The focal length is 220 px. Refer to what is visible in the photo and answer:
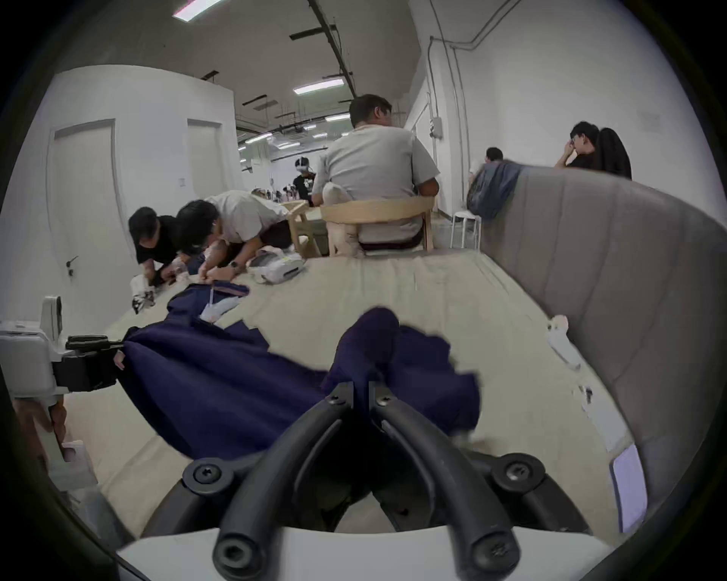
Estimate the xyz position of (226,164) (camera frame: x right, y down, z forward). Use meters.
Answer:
(-2.298, -2.126, 2.722)

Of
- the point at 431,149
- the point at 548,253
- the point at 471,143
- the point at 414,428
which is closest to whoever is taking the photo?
the point at 414,428

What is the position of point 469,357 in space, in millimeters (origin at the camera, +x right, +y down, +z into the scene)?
(209, 130, 378)

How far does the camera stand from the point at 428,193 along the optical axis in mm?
926

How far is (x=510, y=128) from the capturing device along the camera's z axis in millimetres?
1781

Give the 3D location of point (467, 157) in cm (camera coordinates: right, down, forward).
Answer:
(164.8, -212.2, 275.0)

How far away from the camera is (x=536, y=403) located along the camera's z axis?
0.829 ft

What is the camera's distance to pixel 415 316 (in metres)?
0.515

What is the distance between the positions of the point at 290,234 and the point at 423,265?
84.6 centimetres

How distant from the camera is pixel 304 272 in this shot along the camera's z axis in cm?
85.1

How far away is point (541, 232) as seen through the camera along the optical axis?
1.372 feet

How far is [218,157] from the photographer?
2.565 metres

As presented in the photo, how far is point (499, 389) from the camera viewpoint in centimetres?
30.1

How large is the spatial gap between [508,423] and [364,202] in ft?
2.780

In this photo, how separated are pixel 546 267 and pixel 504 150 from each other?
288.5 cm

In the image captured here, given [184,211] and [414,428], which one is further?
[184,211]

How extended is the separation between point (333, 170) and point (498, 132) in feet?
9.503

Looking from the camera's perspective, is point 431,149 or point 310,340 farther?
point 431,149

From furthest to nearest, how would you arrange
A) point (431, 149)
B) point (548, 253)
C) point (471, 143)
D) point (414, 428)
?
point (431, 149)
point (471, 143)
point (548, 253)
point (414, 428)

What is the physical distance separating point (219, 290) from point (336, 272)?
0.456m

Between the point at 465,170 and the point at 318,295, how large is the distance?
11.262 ft

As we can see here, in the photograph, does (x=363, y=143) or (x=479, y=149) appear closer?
(x=363, y=143)

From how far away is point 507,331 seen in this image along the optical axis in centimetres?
41.6
